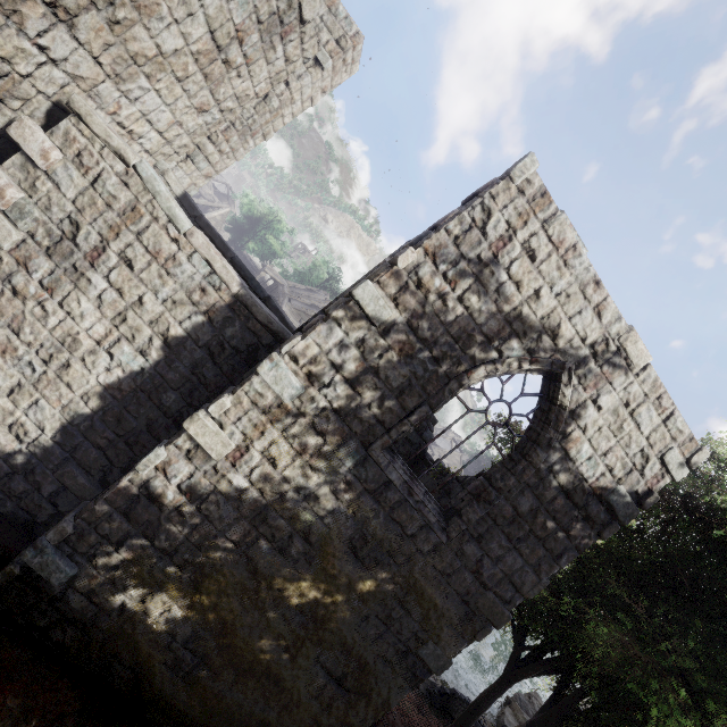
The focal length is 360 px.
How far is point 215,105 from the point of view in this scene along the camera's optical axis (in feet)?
27.0

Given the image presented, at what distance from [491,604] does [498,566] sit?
0.70 m

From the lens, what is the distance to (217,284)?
6176 mm

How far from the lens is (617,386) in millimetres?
6004

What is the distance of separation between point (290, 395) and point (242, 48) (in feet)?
23.9

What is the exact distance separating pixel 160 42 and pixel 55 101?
77.4 inches

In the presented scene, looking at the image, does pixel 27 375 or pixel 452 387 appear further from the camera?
pixel 27 375

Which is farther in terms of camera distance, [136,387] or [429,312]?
[136,387]

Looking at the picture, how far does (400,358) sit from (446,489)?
18.3ft

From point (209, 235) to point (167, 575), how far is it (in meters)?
7.29

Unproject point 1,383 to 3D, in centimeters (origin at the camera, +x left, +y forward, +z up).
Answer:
(593, 596, -33)

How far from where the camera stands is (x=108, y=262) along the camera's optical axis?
5.91 metres

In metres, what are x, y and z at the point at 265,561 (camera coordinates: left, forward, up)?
(1.52, 5.61, -3.06)

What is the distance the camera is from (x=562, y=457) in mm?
6055

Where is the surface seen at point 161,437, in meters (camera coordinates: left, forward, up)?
(3.56, 6.41, -1.31)

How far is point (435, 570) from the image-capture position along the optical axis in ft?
19.8

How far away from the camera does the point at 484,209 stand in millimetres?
5309

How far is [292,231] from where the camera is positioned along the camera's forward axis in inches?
1976

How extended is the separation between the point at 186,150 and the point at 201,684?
432 inches

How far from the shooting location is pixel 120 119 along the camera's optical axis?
6.93m
